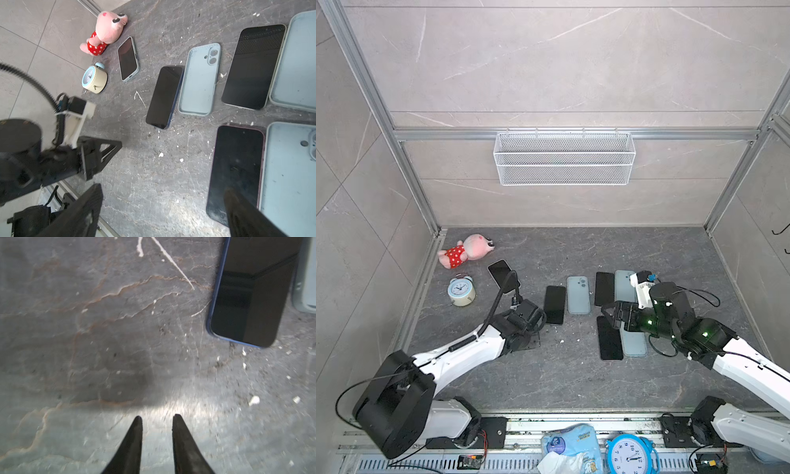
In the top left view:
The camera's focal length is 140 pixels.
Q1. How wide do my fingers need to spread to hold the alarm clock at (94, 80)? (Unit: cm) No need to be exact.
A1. I'd say 9 centimetres.

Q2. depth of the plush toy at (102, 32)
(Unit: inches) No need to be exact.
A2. Around 20 inches.

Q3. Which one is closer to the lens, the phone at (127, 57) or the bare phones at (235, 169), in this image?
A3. The closer one is the bare phones.

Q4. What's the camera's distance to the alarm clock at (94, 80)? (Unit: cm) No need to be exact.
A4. Roughly 50 centimetres.

